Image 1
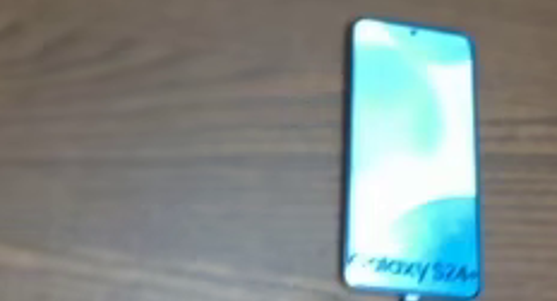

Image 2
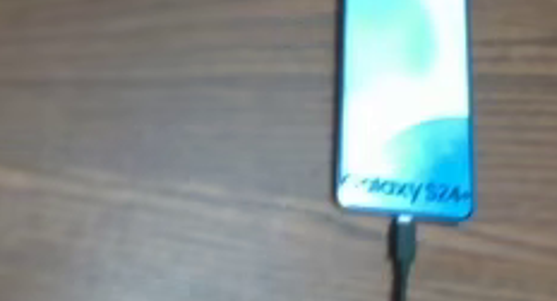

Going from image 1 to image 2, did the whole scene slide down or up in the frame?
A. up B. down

A.

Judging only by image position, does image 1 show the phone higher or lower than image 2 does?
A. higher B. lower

B.

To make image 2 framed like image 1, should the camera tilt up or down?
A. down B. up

B.

